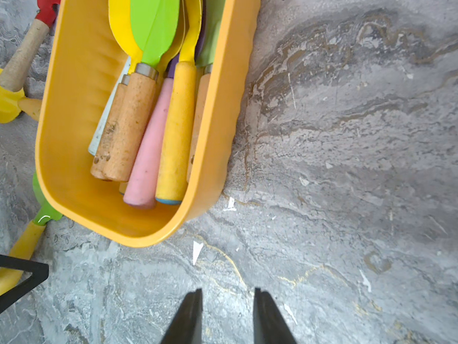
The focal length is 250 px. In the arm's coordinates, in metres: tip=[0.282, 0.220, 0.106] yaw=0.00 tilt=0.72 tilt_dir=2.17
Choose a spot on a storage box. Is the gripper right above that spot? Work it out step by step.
Storage box: at (88, 59)
Spot straight below the gripper: (289, 252)
Gap right in the picture ≈ -0.171 m
Gap up in the picture ≈ 0.151 m
Picture right, in the arm's axes = (cos(yaw), sin(yaw)) = (cos(0.00), sin(0.00)) = (1.000, 0.000)
Picture up, in the arm's axes = (-sin(yaw), cos(yaw)) = (0.000, 1.000)
Move = gap right × picture right + gap up × picture up = -0.171 × (1.000, 0.000) + 0.151 × (0.000, 1.000) = (-0.171, 0.151) m
Goal = tip + move = (0.282, 0.220) + (-0.171, 0.151) = (0.111, 0.371) m
Length of the move = √((-0.171)² + 0.151²) = 0.228 m
Lined up (within 0.02 m)? 0.228 ≥ 0.02, so no
